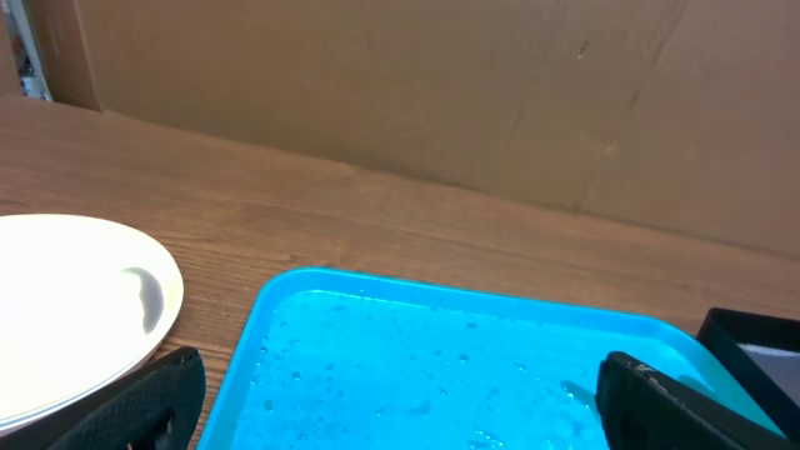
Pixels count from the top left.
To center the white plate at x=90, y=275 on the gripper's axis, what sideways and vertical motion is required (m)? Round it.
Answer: Move 0.24 metres left and 0.10 metres down.
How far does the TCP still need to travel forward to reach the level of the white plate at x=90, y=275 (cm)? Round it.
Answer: About 19 centimetres, forward only.
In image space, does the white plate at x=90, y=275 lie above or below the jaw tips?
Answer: The white plate at x=90, y=275 appears above the jaw tips in the photo.
